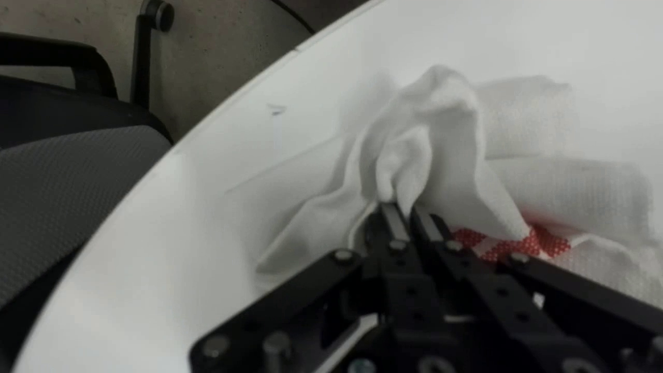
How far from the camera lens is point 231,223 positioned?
18.1 cm

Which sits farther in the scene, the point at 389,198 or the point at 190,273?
the point at 190,273

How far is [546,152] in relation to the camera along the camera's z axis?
16.4 cm

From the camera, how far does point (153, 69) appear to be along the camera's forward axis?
3.404 feet

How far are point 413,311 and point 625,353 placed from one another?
5.8 centimetres

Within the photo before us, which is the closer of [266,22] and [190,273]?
[190,273]

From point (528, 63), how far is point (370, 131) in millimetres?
73

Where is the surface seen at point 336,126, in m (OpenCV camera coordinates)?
(0.002, -0.027, 0.168)

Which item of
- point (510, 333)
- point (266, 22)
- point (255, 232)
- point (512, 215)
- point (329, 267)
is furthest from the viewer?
point (266, 22)

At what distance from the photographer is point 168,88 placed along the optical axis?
3.439 feet

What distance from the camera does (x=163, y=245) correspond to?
0.603 ft

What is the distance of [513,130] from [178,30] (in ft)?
3.47

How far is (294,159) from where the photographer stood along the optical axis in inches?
6.71

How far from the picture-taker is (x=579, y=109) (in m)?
0.17

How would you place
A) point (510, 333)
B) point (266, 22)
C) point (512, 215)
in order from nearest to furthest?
point (510, 333) < point (512, 215) < point (266, 22)

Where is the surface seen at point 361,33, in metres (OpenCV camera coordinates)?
(0.012, -0.063, 0.157)

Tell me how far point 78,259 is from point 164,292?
4.4 centimetres

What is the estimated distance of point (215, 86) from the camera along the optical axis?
1.05m

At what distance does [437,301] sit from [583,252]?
11.0cm

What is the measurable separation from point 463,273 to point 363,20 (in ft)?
0.35

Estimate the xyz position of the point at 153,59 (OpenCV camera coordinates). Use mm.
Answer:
(-483, -345, 1031)

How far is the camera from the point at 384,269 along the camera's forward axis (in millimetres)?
115

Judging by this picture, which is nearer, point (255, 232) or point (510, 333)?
point (510, 333)
